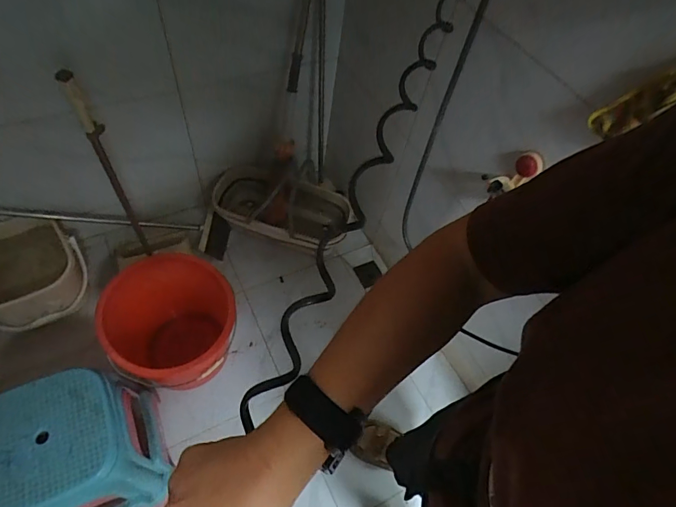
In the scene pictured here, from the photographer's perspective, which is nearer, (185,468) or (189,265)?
(185,468)

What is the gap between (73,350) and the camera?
130.4 cm

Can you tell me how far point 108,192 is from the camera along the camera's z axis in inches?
50.24

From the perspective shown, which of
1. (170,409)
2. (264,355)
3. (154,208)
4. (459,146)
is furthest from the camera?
(154,208)

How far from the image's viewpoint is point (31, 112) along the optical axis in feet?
3.306

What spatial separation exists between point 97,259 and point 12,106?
2.134 ft

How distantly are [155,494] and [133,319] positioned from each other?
478mm

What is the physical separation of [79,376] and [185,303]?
388 millimetres

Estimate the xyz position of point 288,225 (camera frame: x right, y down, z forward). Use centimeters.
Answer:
(-20.3, -11.3, 160.9)

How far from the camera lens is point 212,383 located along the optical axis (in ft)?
4.248

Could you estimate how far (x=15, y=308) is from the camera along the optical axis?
3.810 feet

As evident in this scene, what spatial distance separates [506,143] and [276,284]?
922 mm

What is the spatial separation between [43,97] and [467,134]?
1.043 metres

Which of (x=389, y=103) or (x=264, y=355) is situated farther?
(x=389, y=103)

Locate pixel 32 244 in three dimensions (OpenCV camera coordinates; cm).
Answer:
(-99.8, -2.9, 127.5)

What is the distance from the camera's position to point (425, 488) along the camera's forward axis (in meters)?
0.426

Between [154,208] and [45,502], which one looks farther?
[154,208]

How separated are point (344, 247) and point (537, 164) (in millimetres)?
777

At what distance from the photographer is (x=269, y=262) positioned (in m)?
1.584

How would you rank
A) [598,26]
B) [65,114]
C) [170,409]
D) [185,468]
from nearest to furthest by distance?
[185,468], [598,26], [65,114], [170,409]

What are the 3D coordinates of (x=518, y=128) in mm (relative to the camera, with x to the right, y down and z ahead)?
(372, -260, 855)

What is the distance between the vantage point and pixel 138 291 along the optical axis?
1.156 m

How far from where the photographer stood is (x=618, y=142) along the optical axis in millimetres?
272
